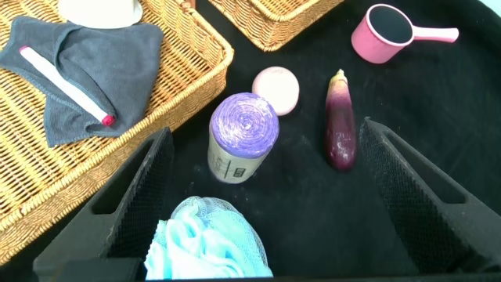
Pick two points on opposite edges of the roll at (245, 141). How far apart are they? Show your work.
Actual size ~ 6.0 cm
Opposite edges: (211, 118), (266, 156)
Apparent size = sqrt((266 - 211)**2 + (156 - 118)**2) = 67 px
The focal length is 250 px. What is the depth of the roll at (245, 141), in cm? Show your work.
Distance from the camera = focal length * actual size / apparent size = 250 * 6.0 / 67 = 22.4 cm
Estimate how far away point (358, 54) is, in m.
0.44
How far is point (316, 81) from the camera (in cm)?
40.5
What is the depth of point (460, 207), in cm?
7.5
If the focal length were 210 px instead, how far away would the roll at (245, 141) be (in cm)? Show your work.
Distance from the camera = focal length * actual size / apparent size = 210 * 6.0 / 67 = 18.8 cm
